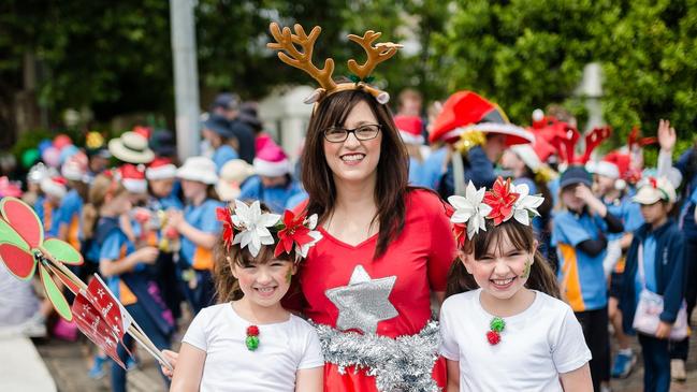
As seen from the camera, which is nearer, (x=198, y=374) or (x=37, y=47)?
(x=198, y=374)

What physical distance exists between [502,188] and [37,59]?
16433mm

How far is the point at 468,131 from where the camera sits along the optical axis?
16.5 ft

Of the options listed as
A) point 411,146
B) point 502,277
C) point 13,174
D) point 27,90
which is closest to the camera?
point 502,277

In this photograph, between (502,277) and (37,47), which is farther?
(37,47)

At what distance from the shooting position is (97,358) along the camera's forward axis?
6.98 meters

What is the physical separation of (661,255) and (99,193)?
4.27 metres

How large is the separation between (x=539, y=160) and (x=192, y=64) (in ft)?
13.0

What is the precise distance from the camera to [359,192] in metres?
3.01

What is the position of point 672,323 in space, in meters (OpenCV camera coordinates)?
(2.08, 0.82, 5.16)

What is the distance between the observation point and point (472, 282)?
302cm

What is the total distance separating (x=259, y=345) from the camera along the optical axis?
287 cm

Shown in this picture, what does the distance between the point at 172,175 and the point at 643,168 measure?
170 inches

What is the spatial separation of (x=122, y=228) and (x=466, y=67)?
14.0 ft

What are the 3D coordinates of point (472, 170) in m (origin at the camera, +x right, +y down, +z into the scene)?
(0.77, -0.16, 5.00)

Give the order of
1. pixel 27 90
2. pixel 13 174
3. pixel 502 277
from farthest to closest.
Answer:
pixel 27 90
pixel 13 174
pixel 502 277

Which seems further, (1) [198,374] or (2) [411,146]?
(2) [411,146]

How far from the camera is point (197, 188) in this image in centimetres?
652

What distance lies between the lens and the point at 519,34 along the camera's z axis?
833 centimetres

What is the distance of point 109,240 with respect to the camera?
568cm

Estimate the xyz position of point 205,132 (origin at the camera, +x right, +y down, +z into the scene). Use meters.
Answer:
(-1.52, -0.67, 8.54)

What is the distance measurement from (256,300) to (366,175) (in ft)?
1.97

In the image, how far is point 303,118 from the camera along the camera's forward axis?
27.5m
